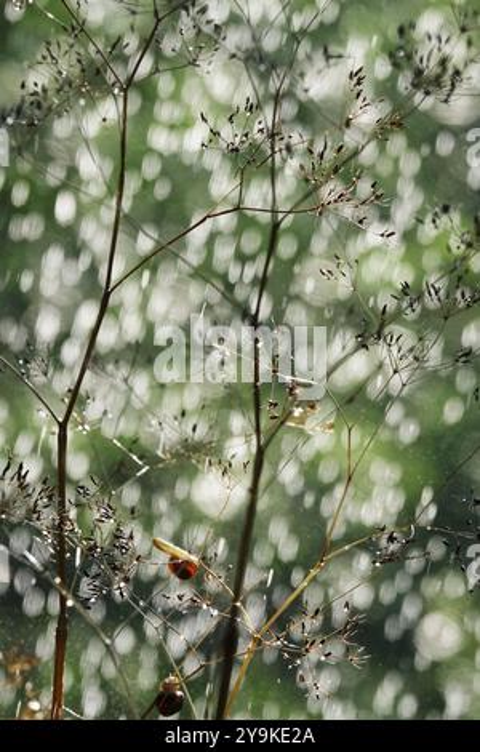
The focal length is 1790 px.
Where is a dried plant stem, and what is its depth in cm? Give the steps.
Pixel: (61, 445)
Endpoints: (52, 714), (124, 95)
Span in the image = √((124 - 52)² + (714 - 95)²) = 623 px
Real span ≈ 23.0 cm
Distance = focal length · real span / span in the image = 1790 · 23.0 / 623 = 66.1 cm
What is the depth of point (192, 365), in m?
0.99
